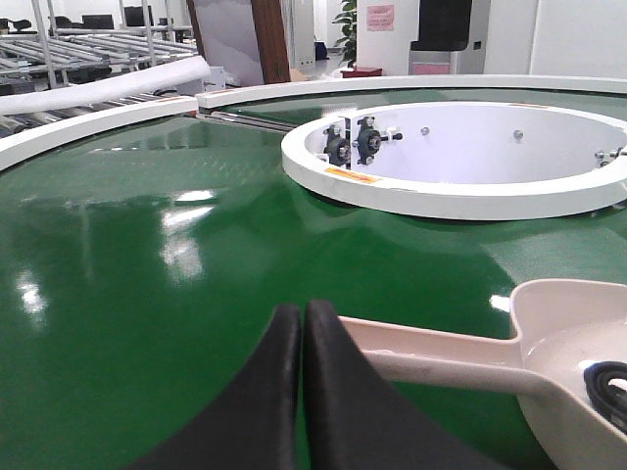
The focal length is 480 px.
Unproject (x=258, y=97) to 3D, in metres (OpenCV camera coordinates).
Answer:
(-0.123, -0.360, 1.461)

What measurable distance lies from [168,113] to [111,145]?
0.956 ft

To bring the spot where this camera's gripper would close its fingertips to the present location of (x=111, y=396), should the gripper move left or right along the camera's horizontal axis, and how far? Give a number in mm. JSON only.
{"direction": "left", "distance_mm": 130}

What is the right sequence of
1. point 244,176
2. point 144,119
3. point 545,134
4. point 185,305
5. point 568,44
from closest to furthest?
1. point 185,305
2. point 244,176
3. point 545,134
4. point 144,119
5. point 568,44

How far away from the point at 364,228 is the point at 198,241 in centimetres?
19.7

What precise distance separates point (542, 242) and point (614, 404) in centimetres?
25.1

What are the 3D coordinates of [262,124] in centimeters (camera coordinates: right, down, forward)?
(-8.8, -22.0, 116.0)

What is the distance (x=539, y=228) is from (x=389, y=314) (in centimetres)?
24.8

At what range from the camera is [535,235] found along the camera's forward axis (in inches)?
21.15

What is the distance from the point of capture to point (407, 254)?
514 millimetres

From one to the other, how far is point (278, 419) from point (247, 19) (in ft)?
6.536

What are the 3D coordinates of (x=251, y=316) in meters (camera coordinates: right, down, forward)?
(-0.041, 0.087, 0.423)

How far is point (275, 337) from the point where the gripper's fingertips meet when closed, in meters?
0.025

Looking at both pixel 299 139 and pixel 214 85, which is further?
pixel 214 85

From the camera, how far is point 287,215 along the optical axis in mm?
624

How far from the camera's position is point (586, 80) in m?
1.394

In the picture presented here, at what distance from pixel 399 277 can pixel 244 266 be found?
15.8cm

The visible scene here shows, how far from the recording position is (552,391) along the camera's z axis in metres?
0.245

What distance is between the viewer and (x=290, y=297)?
0.447m

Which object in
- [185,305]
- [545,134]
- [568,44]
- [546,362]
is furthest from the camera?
[568,44]

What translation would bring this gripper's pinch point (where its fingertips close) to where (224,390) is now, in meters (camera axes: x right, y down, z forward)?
(-0.012, -0.002, -0.042)

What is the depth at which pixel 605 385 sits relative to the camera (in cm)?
30.4

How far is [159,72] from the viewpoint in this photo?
1.722 m

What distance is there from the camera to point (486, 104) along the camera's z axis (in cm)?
107.5

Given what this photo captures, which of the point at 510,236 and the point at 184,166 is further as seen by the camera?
the point at 184,166

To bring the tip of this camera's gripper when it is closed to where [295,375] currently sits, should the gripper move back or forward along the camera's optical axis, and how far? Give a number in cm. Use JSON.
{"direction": "back", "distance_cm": 3.1}
